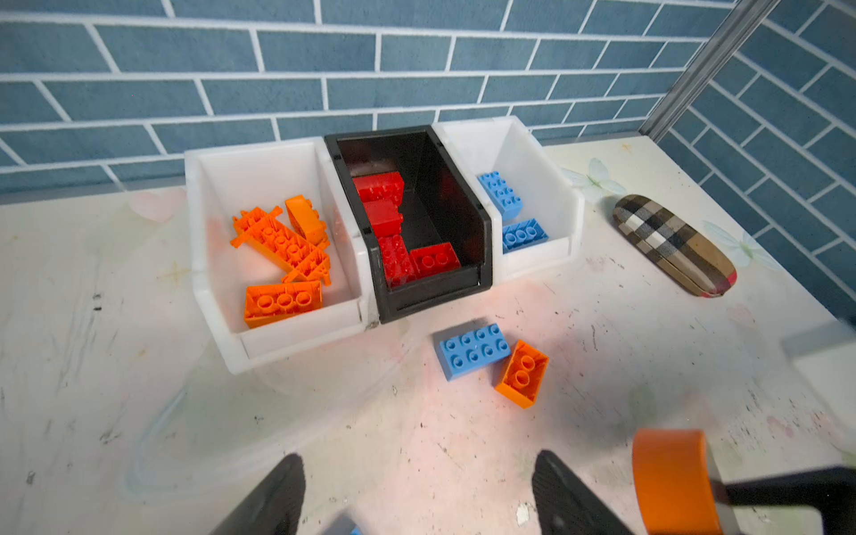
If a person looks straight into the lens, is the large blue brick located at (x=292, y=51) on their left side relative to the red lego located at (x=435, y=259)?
No
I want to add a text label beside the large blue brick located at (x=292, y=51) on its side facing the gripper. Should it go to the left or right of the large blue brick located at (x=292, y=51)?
Right
